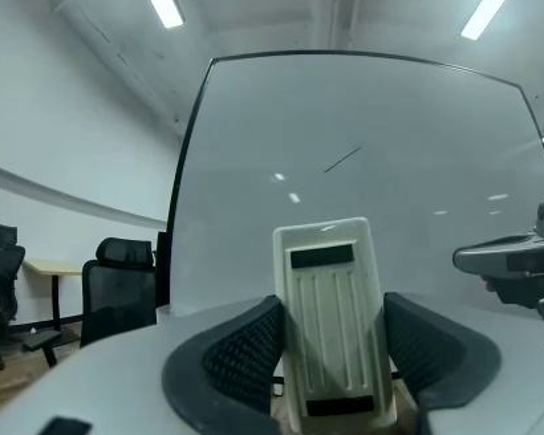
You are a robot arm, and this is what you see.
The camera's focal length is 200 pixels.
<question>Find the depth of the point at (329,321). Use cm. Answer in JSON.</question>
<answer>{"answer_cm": 8.7}</answer>
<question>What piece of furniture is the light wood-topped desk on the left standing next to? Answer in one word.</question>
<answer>Chair</answer>
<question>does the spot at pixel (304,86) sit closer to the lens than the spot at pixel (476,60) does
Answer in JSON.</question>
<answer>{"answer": true}</answer>
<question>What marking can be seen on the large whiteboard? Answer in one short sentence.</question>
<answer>There is a single short, dark diagonal line on it.</answer>
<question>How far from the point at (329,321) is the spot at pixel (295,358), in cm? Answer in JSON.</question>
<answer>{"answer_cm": 2.6}</answer>
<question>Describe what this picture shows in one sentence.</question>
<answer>A gripper with two dark, textured fingers holds a pale rectangular plastic object with black strips in front of a large whiteboard, in a room with office chairs and a desk.</answer>
